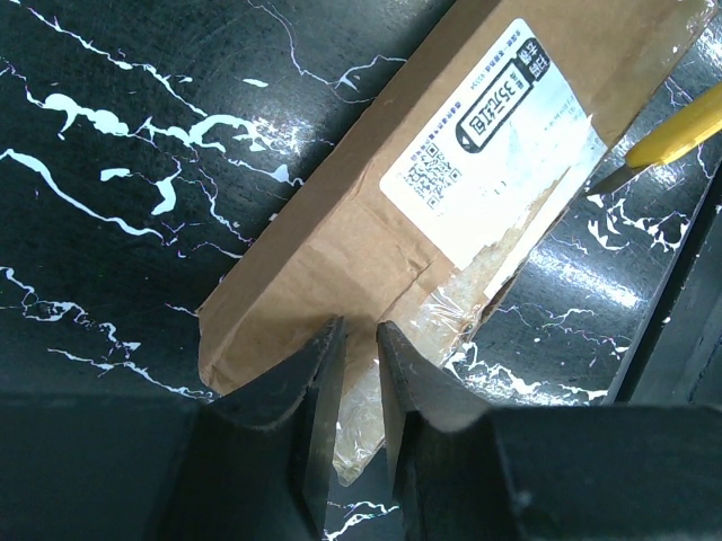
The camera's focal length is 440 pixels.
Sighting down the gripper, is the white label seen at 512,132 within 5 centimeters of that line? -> Nope.
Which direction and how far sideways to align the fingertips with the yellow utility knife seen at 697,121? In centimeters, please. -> 12.2 centimeters to the right.
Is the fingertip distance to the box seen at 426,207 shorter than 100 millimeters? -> Yep.
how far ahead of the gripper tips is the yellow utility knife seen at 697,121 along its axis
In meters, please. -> Roughly 0.062 meters.
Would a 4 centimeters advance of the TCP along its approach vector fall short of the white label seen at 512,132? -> Yep.
